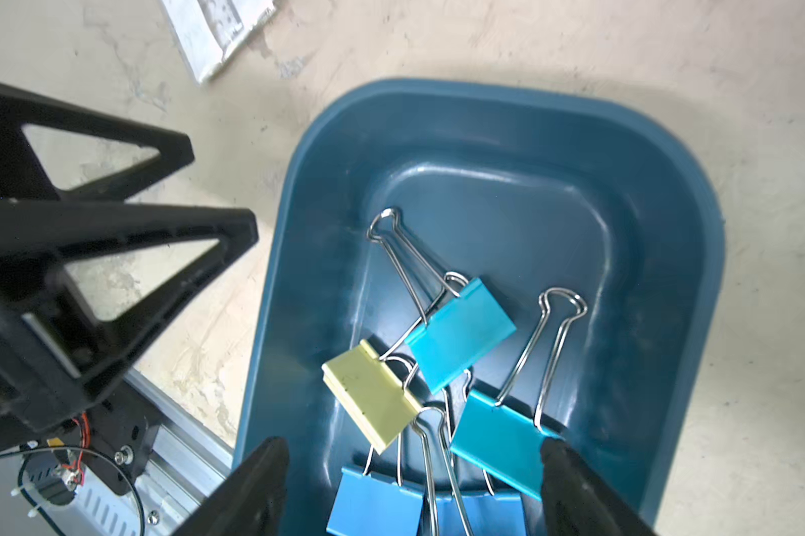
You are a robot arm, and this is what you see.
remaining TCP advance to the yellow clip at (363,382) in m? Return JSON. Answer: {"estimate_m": 0.078}
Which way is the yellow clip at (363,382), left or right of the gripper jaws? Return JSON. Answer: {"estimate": "left"}
